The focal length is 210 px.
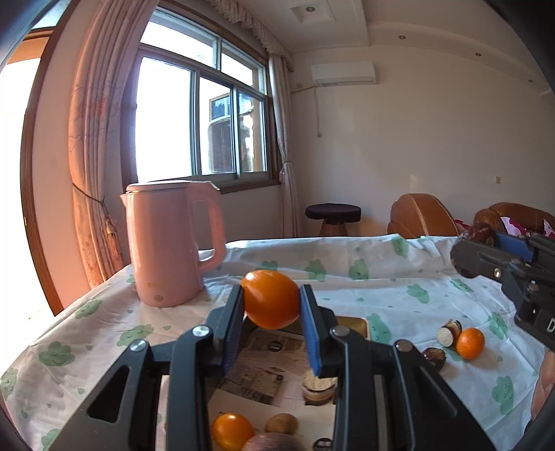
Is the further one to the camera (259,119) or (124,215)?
(259,119)

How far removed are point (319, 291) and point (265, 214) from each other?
1.854 meters

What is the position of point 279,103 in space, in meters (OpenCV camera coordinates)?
(0.085, -1.492, 2.021)

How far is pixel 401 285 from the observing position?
353 millimetres

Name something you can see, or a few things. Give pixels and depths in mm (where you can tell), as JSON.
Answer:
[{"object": "open tin box", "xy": [357, 324]}, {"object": "pink kettle", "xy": [170, 243], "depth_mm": 329}, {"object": "kiwi", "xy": [282, 423]}, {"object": "orange", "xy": [271, 299], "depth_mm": 110}]

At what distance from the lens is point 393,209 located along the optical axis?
74.33 inches

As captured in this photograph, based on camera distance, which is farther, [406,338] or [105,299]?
[105,299]

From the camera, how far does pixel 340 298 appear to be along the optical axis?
0.337 meters

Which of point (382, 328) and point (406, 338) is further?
point (382, 328)

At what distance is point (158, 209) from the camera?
0.306m

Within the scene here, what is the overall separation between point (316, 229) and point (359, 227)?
0.540 metres

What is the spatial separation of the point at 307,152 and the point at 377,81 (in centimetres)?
133.7

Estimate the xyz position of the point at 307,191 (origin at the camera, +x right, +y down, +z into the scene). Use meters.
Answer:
(0.446, -0.576, 2.585)

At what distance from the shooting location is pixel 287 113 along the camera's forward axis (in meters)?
2.119

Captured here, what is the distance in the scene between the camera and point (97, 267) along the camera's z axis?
25.78 inches

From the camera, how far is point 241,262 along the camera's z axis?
432 mm

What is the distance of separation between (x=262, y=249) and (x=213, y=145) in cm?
142.6

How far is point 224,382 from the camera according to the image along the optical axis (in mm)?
190
